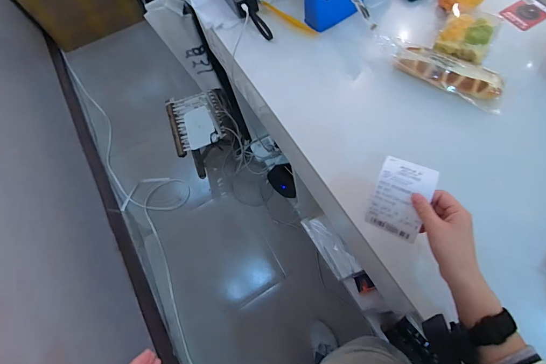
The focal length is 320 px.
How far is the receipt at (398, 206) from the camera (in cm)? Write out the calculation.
Edge pixels: (414, 163), (388, 232)
Physical size ~ 10.7 cm
Apparent size = sqrt((414 - 388)**2 + (232 - 163)**2) = 74 px
Distance from the camera = focal length * physical size / apparent size = 320 * 10.7 / 74 = 46.3 cm
